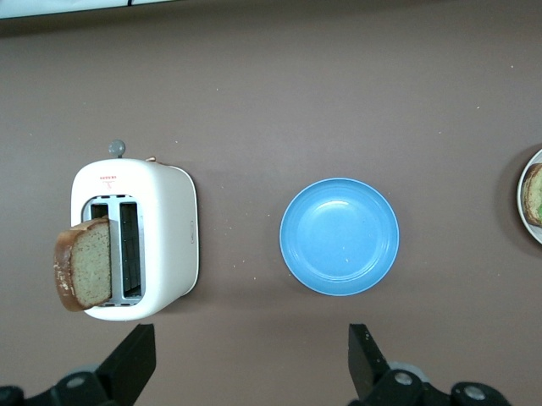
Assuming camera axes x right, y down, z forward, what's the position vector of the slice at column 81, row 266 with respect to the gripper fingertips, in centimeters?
(-21.8, 0.8, 22.3)
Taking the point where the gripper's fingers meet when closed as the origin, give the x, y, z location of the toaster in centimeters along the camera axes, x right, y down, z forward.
(-16.1, -7.6, 27.4)
